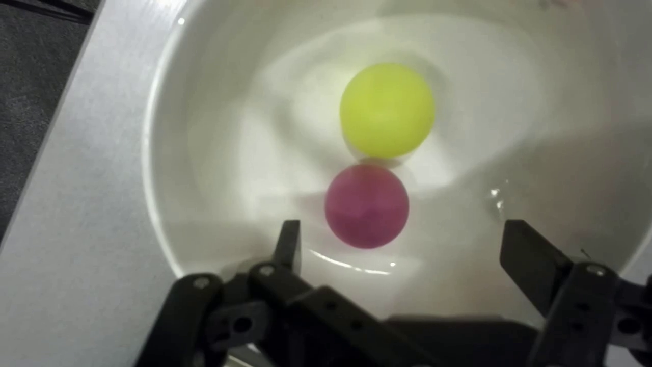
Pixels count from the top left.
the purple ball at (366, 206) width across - 4.0 centimeters
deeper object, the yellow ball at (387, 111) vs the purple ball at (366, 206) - the purple ball
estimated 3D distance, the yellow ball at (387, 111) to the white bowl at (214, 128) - 6.8 centimeters
